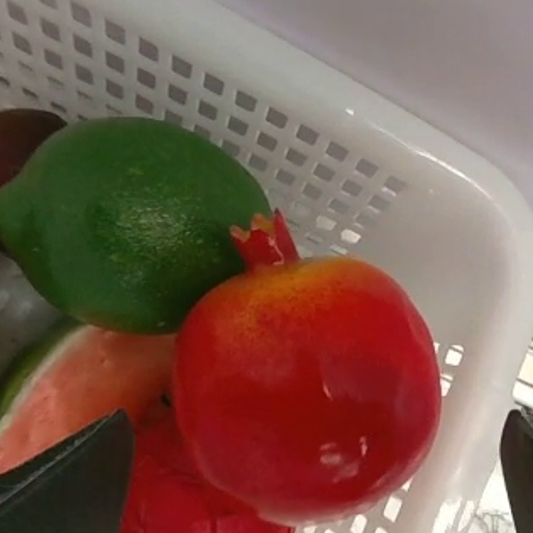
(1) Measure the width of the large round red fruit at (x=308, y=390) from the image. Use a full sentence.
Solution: For the large round red fruit at (x=308, y=390), the width is 2.9 inches.
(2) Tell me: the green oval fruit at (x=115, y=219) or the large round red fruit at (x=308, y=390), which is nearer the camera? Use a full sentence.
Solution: Weighing the green oval fruit at (x=115, y=219) against the large round red fruit at (x=308, y=390) for camera distance, the nearer is the large round red fruit.
